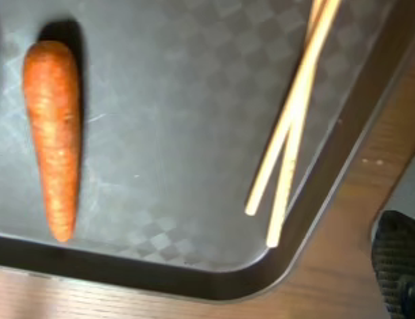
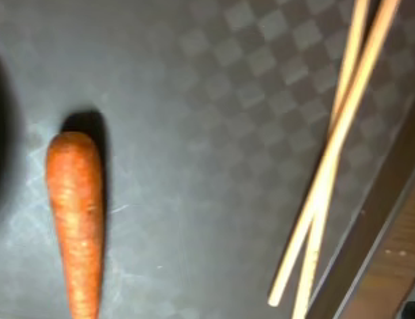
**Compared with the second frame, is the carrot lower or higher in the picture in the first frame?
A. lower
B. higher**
B.

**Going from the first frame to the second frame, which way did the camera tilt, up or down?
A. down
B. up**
B.

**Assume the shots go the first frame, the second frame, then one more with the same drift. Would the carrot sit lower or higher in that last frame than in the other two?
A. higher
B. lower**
B.

